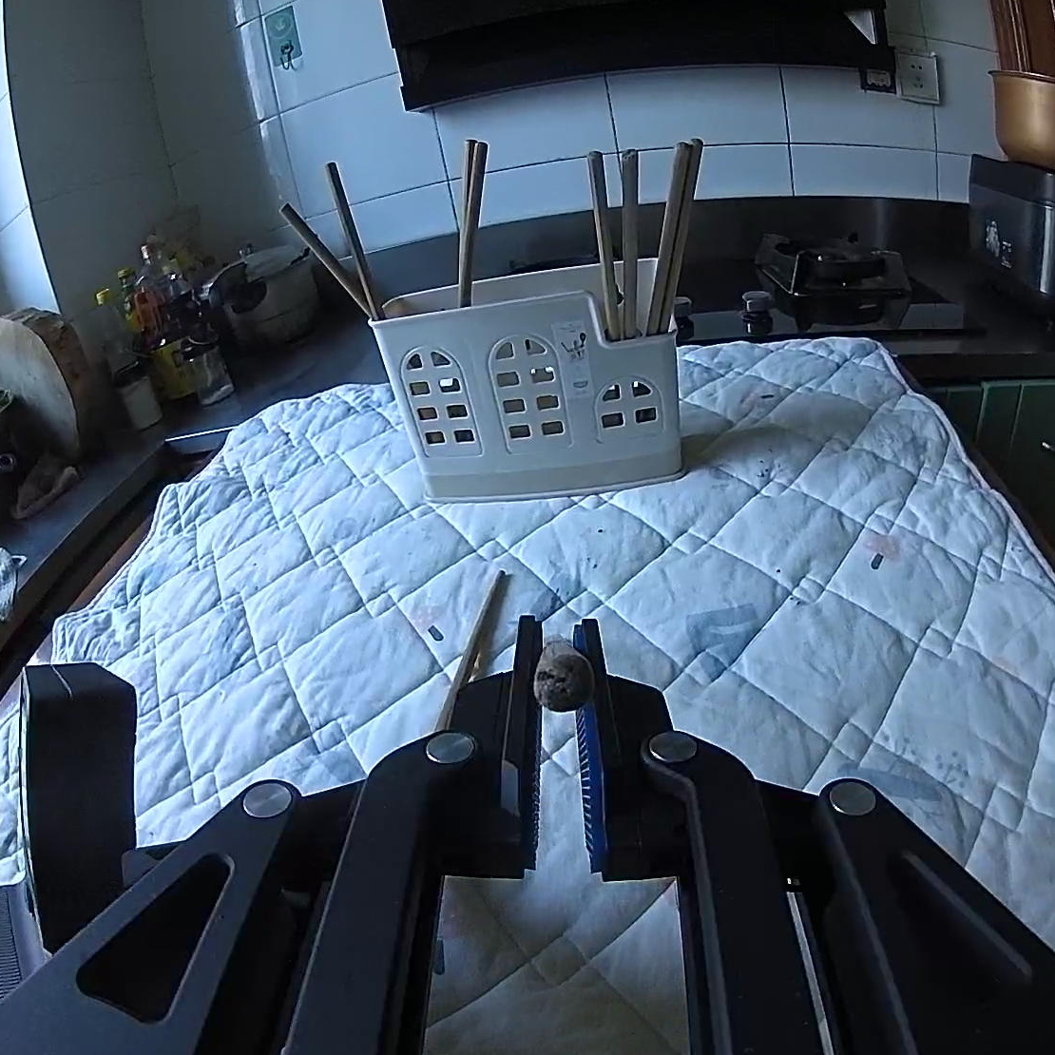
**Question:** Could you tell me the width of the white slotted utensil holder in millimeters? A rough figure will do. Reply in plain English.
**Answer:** roughly 188 millimetres

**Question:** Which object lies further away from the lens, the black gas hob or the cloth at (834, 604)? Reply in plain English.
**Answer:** Farther: the black gas hob

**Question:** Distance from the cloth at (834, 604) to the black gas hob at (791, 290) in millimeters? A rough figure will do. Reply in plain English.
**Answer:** 623 millimetres or so.

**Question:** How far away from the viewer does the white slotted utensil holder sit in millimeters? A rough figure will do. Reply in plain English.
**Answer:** Its depth is about 375 millimetres.

